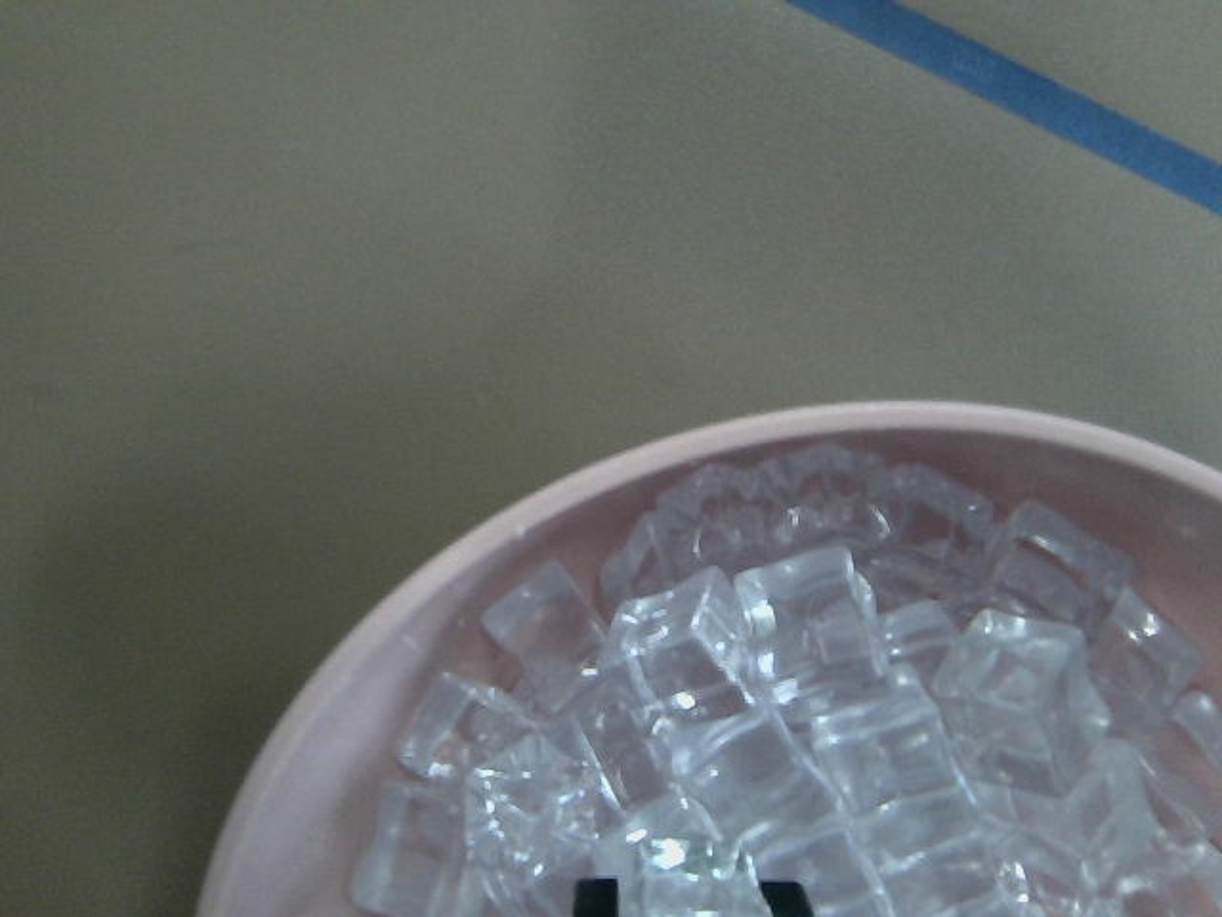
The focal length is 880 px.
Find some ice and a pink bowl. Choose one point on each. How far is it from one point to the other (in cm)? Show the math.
Ice: pixel (1024, 711), depth ≈ 16.3 cm
Pink bowl: pixel (298, 826), depth ≈ 15.0 cm
Gap in the image plane ≈ 13.1 cm
Depth gap = 16.3 - 15.0 = 1.3 cm
Total distance = √(gap in the image plane² + depth gap²) = √(13.1² + 1.3²) = 13.2 cm
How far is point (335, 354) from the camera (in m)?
0.209
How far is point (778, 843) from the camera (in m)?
0.162
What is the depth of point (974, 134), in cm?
20.3
